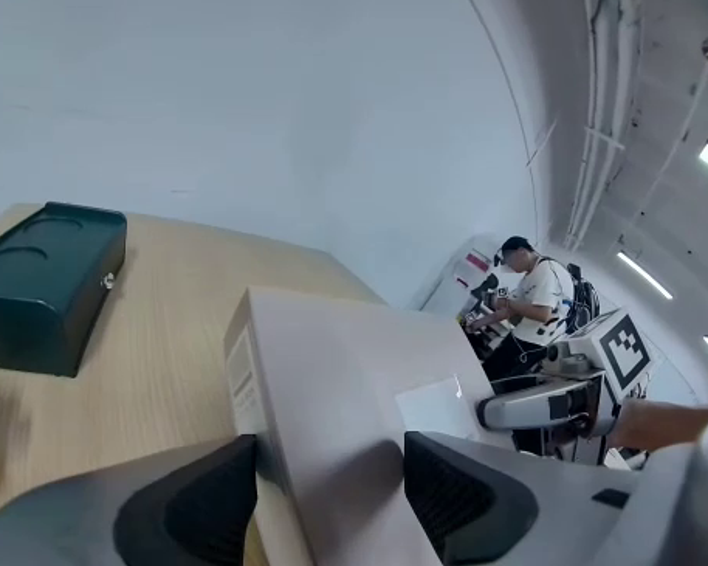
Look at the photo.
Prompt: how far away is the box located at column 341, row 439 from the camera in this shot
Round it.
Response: As far as I can tell, the box located at column 341, row 439 is 8 cm from the camera.

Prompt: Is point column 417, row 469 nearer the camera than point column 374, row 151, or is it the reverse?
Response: Checking point column 417, row 469 against point column 374, row 151, the one with less depth is point column 417, row 469.

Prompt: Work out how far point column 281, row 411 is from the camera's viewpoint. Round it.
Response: In this image, the depth of point column 281, row 411 is roughly 7 cm.

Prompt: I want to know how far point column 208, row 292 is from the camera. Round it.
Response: The distance from the camera to point column 208, row 292 is 34 cm.

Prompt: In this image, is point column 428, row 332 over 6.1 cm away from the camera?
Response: yes

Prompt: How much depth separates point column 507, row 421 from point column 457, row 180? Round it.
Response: The depth of point column 457, row 180 exceeds that of point column 507, row 421 by 115 cm.

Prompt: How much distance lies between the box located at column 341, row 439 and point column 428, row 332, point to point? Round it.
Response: The distance of the box located at column 341, row 439 from point column 428, row 332 is about 9 cm.

